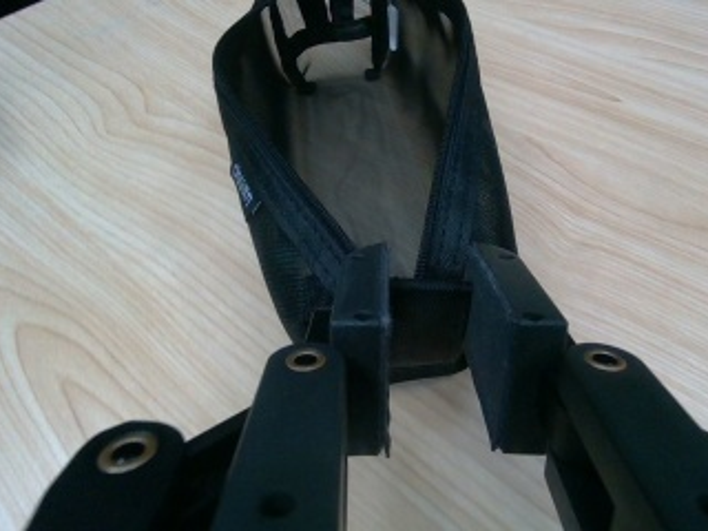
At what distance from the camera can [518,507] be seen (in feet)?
0.48

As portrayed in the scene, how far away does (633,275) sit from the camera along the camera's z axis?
19.0 centimetres

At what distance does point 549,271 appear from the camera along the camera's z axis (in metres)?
0.20

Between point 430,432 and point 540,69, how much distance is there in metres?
0.23

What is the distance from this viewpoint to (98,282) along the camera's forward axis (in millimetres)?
214

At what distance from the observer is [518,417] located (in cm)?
7.9

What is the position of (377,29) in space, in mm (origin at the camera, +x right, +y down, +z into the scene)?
(13, -130, 263)

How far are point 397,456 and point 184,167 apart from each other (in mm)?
182

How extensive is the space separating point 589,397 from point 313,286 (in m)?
0.07

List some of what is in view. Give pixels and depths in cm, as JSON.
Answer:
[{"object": "pouch", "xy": [366, 167], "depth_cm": 23.7}]

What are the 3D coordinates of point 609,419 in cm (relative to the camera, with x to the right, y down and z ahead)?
(3.2, 2.0, 5.9)

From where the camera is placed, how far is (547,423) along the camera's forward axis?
0.08 metres

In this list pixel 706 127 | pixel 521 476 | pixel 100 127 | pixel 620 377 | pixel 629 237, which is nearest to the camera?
pixel 620 377

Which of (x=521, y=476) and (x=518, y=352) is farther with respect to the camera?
(x=521, y=476)

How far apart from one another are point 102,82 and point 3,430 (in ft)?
0.72

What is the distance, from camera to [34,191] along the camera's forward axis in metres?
0.26

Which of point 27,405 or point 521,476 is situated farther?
point 27,405

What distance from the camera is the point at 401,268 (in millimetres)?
198
